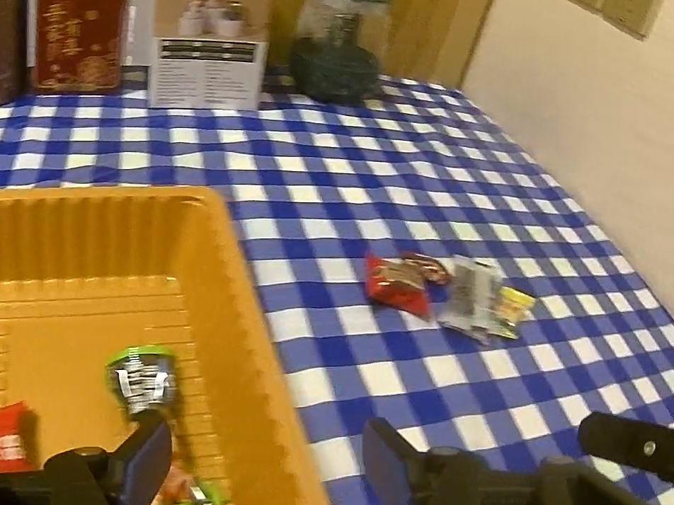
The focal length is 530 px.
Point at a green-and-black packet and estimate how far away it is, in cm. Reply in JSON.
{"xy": [142, 379], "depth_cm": 31.1}
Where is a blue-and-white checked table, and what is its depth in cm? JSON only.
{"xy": [355, 184], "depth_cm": 54.6}
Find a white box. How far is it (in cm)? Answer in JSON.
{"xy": [213, 36], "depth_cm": 54.5}
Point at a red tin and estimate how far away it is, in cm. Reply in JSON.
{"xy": [80, 29], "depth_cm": 52.8}
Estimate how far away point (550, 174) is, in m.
0.674
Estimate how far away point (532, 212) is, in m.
0.582
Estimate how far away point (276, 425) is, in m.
0.258
